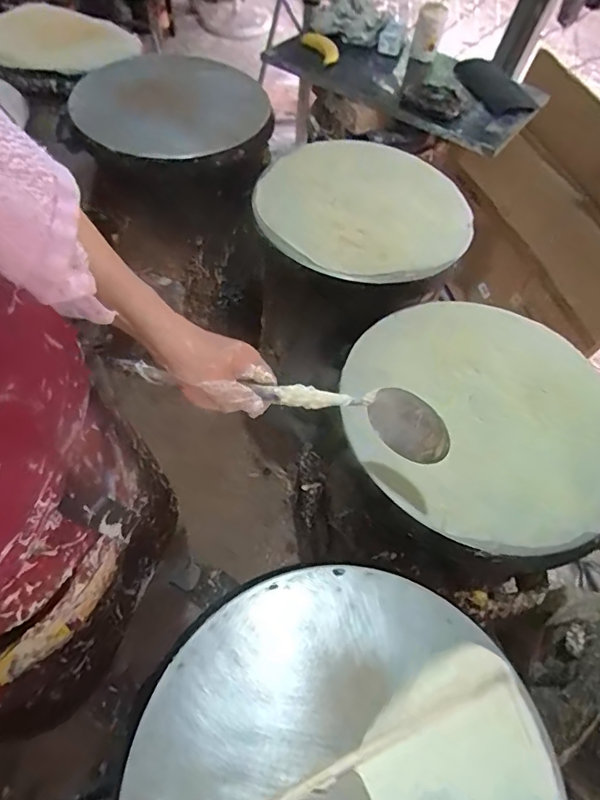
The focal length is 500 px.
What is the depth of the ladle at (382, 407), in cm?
49.9
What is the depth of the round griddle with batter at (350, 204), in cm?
87.5
